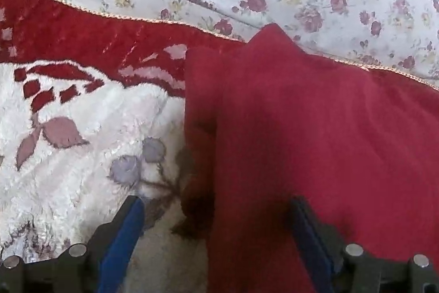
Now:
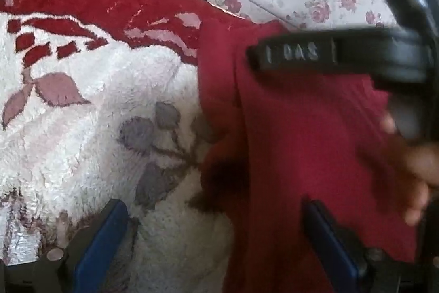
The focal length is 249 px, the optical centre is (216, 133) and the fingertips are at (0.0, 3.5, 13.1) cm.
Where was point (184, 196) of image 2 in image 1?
[169, 224]
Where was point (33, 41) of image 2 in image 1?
[39, 88]
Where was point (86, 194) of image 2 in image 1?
[83, 226]
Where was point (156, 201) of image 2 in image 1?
[145, 229]
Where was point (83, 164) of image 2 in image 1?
[82, 199]
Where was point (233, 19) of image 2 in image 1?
[224, 42]
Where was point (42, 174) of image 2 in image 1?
[50, 208]
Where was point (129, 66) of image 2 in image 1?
[120, 106]
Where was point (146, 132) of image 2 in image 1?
[133, 167]
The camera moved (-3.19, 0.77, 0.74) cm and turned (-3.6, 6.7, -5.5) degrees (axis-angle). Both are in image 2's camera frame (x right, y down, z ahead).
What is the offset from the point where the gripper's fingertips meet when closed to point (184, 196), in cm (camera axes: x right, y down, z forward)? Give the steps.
Match in image 1: (169, 224)
Lens distortion: small
With the camera's turn undone = (169, 224) rotated by (3.6, -6.7, 5.5) degrees = (131, 203)
Disparity in x = 131 - 184 = -53 px
Pixels from centre = 131 - 216 = -85 px
Depth = (focal length * move right - pixels from centre * move ahead) / disparity = (249 * (-3.19) - (-85) * 0.74) / (-53) = (-794.31 - (-62.9)) / (-53) = -731.41 / (-53) = 13.8 cm
Right of the camera = (x - centre x) * depth / focal length = (184 - 216) * 13.8 / 249 = -1.8 cm
Down from the camera = (y - centre y) * depth / focal length = (196 - 133) * 13.8 / 249 = 3.5 cm
Offset = (right, down, depth) - fingertips = (-1.8, 3.5, 13.8) - (0.0, 3.5, 13.1) = (-1.8, 0.0, 0.7) cm
Between the fingers? maybe
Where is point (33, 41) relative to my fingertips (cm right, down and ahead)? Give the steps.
Match in image 1: (39, 88)
Lens distortion: too large to triangulate
Estimated depth ≈ 17.9 cm
Right of the camera ≈ -17.5 cm
Down from the camera ≈ -8.8 cm
Offset = (right, down, depth) - fingertips = (-17.5, -8.8, 17.9) - (0.0, 3.5, 13.1) = (-17.5, -12.3, 4.8) cm
Between the fingers? no
